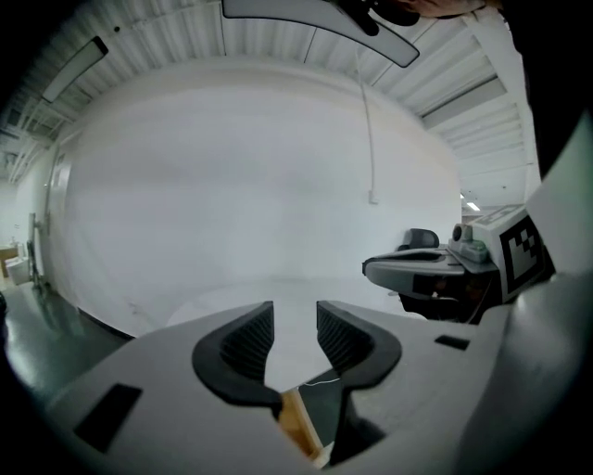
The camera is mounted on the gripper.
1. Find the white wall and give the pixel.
(x=231, y=204)
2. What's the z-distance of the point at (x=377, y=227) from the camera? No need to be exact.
93 centimetres
